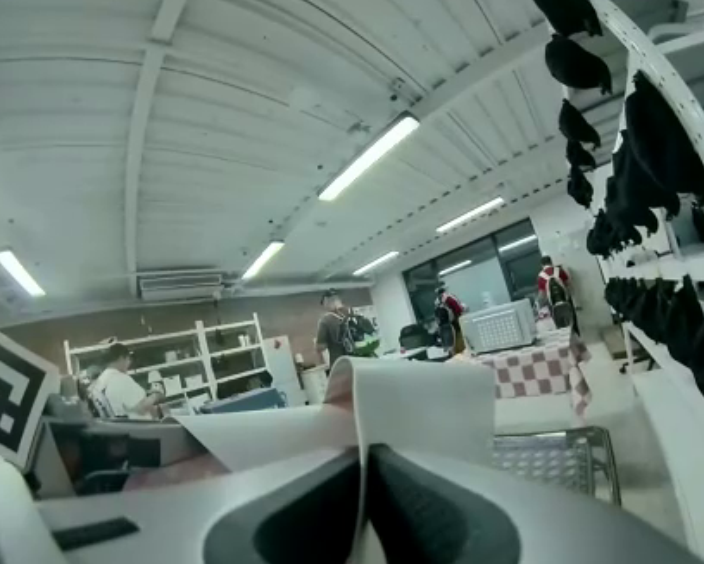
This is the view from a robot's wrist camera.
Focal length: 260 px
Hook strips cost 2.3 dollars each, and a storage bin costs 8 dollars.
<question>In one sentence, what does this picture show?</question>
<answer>It shows a gripper holding something pale and sheet-like in a bright workroom, with several people in the background.</answer>
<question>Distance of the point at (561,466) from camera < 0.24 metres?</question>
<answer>no</answer>
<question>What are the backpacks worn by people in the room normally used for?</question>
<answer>They are used for carrying belongings on the back.</answer>
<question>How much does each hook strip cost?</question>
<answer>2.3 dollars</answer>
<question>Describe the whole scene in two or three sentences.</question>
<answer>A wide-angle view from a gripper shows a room with a pale ribbed ceiling and several lit strip lights. The gripper's dark fingers are at the bottom, holding a pale sheet-like item, and rows of black items hang on the right. In the background are a few people, white shelves and a table with a checked cover.</answer>
